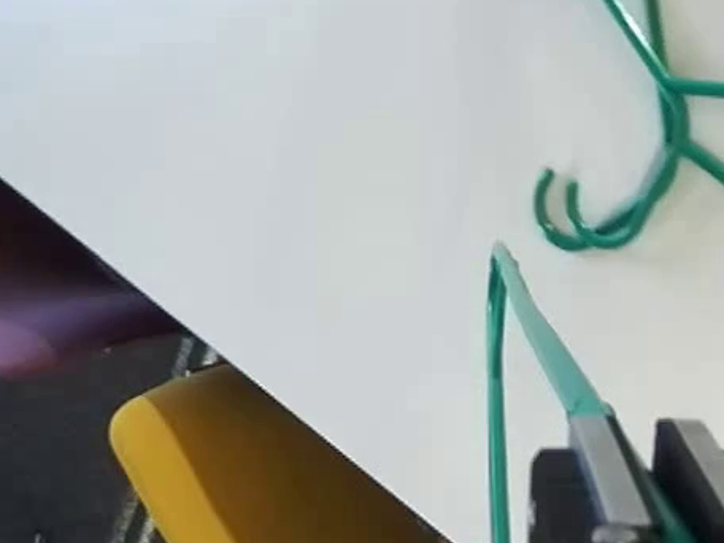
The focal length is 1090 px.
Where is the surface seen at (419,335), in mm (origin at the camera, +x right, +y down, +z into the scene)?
(45, 49, 816)

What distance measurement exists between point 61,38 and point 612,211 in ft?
2.187

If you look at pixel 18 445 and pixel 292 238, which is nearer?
pixel 292 238

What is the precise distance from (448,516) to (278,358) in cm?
21.3

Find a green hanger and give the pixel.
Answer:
(564, 359)

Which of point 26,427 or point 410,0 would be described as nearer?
point 410,0

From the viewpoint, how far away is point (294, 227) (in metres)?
0.906

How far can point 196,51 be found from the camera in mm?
990

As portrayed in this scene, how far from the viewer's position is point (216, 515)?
1.017 m

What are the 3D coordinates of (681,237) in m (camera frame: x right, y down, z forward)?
(0.198, -0.021, 0.663)

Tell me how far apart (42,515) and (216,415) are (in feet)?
5.900

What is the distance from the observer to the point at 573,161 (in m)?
0.716

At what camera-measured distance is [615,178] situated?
0.695 meters

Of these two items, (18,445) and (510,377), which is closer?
(510,377)

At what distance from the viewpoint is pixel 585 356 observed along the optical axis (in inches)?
28.12

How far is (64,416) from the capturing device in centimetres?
262.5

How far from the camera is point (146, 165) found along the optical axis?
3.427ft

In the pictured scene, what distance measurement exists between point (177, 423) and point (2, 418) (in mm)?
1913
